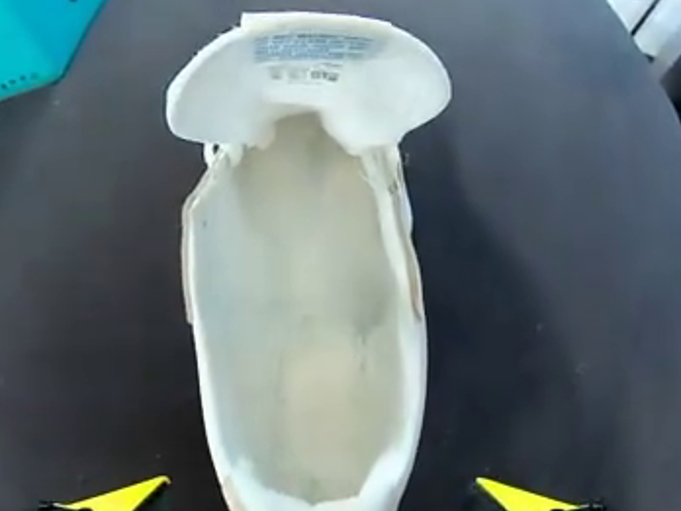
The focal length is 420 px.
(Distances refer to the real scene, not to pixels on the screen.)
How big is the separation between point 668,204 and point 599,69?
0.16m

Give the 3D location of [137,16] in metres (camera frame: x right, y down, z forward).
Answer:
(-0.196, -0.253, 0.334)

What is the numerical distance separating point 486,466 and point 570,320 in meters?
0.11

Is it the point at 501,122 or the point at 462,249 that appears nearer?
the point at 462,249

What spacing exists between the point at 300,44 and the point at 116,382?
0.21m

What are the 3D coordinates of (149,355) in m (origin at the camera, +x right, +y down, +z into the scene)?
(-0.112, 0.055, 0.219)

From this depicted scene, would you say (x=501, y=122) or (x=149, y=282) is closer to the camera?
(x=149, y=282)

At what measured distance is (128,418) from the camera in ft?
0.67

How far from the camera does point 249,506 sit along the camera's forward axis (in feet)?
0.33

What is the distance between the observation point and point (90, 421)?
20.1 cm

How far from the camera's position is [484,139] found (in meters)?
0.29

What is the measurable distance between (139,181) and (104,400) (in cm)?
14.8

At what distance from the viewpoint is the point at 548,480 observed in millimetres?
206

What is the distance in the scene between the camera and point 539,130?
0.992 feet

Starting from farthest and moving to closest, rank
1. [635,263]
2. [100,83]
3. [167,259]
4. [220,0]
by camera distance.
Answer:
[220,0] > [100,83] > [635,263] > [167,259]

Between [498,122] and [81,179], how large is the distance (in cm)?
31.7

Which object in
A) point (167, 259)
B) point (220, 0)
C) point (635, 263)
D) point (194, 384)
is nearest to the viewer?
point (194, 384)

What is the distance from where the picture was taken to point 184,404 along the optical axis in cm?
21.1

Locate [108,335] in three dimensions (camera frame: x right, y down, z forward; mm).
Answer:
(-142, 44, 221)

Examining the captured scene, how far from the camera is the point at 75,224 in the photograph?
0.811ft

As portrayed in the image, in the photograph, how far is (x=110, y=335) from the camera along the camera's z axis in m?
0.22

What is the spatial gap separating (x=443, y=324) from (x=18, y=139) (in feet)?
1.23

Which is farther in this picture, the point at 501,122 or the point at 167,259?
the point at 501,122
